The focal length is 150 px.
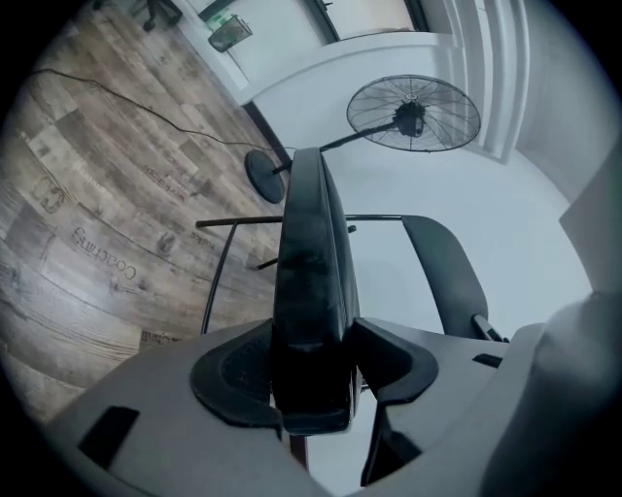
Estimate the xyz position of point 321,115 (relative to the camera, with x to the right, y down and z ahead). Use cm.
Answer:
(4.8, -104.1, 91.6)

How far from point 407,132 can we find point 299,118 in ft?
2.624

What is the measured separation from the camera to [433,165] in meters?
0.921

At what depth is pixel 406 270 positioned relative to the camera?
68.2cm

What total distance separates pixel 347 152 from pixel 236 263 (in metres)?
1.255

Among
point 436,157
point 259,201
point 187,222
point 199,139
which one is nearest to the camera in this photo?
point 187,222

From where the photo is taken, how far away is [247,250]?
659mm

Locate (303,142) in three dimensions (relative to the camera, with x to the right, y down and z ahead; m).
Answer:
(-0.097, -0.911, 1.102)

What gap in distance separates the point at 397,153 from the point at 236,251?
153.3 cm

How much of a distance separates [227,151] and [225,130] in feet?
0.545

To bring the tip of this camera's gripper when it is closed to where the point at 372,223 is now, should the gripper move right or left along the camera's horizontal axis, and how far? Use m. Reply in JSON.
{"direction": "right", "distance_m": 0.362}

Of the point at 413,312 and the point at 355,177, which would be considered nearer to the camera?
the point at 413,312

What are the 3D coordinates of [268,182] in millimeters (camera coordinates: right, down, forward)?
(-308, -442, 909)

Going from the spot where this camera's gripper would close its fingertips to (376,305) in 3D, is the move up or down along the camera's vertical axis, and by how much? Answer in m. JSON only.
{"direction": "down", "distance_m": 0.227}

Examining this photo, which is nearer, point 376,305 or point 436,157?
point 376,305

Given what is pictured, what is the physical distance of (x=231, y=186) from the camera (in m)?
0.643

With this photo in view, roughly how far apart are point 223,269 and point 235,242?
0.142 meters

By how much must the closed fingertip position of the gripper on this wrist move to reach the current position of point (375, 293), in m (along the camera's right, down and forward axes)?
(0.297, 0.177, 0.585)

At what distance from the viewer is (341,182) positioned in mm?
1240

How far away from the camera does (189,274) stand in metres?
0.383

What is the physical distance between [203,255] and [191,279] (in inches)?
3.70

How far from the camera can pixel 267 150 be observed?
3.462ft

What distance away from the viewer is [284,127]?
991 millimetres

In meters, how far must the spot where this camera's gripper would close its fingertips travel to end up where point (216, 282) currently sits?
0.517

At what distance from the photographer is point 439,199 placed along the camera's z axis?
0.773 m

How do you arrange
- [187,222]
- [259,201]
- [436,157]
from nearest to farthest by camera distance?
[187,222] < [259,201] < [436,157]

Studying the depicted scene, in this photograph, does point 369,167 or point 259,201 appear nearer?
point 259,201
